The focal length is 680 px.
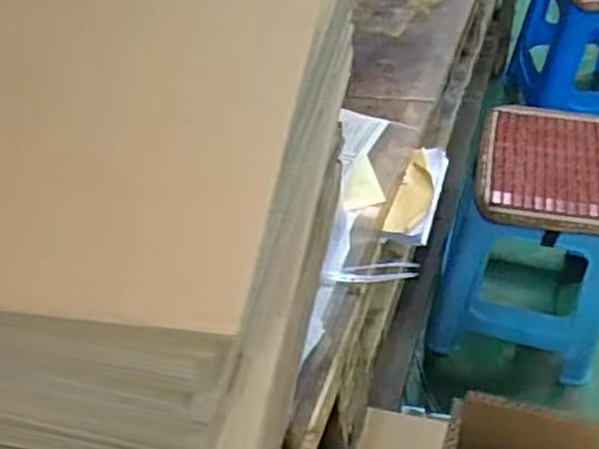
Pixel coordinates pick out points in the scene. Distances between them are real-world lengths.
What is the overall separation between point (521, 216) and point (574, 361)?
0.399 metres

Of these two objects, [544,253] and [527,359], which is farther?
[544,253]

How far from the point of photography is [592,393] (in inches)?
53.34

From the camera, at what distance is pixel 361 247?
68.9 centimetres

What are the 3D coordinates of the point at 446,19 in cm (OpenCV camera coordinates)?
(20.1, -28.2, 92.9)

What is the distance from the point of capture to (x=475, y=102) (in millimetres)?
1626

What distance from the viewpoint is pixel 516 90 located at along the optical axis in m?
1.903

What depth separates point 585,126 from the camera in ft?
4.092

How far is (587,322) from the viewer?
1.230 meters

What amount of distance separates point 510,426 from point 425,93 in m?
0.456

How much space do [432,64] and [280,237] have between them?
0.509 meters

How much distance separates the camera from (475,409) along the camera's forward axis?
0.496 m

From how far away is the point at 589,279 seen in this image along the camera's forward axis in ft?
3.931

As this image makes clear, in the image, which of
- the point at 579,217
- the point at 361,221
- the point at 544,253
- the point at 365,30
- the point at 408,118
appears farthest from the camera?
the point at 544,253

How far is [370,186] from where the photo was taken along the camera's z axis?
73.0cm

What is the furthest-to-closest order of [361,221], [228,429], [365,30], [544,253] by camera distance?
1. [544,253]
2. [365,30]
3. [361,221]
4. [228,429]

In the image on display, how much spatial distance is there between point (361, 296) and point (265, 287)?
254 mm

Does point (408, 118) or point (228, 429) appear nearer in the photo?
point (228, 429)

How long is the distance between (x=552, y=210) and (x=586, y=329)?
26.7cm

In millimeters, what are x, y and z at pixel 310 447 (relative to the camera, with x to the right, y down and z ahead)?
(10, 187, 572)

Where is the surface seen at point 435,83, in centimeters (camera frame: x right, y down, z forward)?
(16.8, -17.5, 84.0)

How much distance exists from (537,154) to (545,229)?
15.1 cm

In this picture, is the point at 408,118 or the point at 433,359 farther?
the point at 433,359
